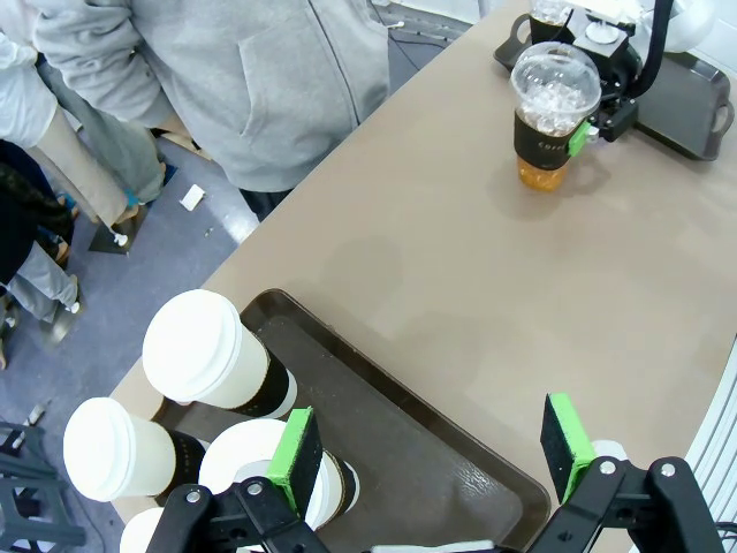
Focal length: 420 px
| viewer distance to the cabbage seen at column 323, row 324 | Not visible. |
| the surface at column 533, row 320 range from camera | 17 inches. |
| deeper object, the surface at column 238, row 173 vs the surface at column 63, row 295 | The surface at column 63, row 295. |
